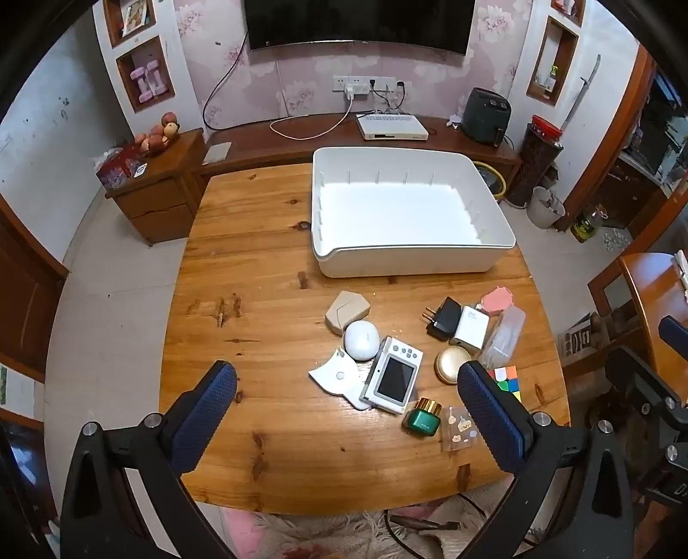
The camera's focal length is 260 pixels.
1. Left or right: which way does the colour cube @ [508, 379] travel to reach the beige box @ [346, 311] in this shot?
Left.
2. Which way across the photo must the colour cube @ [508, 379] be dragged so that it reaches the white egg-shaped case @ [362, 340]? Answer right or left.
Left.
3. Horizontal position check: is the gold compact @ [452, 366] right or left of the beige box @ [346, 311] in the image?
Right.
4. Across the image, toward the white charger @ [471, 329], which way does the white egg-shaped case @ [362, 340] need to go? Left or right?
Right.
5. From the empty white bin @ [413, 258], is the gold compact @ [452, 366] down or up in the frame?
Down.
